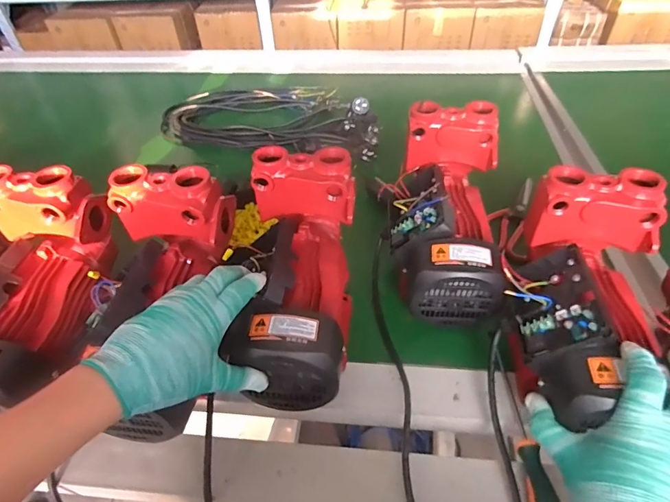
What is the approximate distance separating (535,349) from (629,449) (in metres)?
0.111

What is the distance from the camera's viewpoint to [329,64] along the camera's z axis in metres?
1.129

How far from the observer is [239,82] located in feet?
3.735

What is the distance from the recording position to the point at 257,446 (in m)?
0.447

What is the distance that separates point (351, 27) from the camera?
2548 millimetres

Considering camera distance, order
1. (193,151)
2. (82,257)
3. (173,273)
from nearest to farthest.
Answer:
(173,273)
(82,257)
(193,151)

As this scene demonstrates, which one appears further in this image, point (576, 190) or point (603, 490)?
point (576, 190)

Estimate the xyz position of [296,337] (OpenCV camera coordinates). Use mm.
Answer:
(-38, 84, 410)

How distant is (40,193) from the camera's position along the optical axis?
45.7 centimetres

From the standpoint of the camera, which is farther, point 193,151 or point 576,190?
point 193,151

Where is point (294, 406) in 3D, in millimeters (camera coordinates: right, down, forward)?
(-44, 168, 457)

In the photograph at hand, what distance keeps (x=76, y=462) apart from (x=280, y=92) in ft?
2.730

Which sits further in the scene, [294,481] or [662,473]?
[294,481]

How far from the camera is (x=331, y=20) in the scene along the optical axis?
2.524 meters

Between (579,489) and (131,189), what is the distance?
1.680 ft

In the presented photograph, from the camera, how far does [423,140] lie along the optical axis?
21.99 inches

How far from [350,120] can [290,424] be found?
79.8 centimetres

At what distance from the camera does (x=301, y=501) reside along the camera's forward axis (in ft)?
1.414

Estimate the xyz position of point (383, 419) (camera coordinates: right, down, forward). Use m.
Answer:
(0.054, 0.189, 0.472)

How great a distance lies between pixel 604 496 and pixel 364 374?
0.845 feet

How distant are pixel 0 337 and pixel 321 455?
35.3cm

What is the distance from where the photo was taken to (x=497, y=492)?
0.422 m

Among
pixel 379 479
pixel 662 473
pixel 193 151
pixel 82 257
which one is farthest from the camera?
pixel 193 151
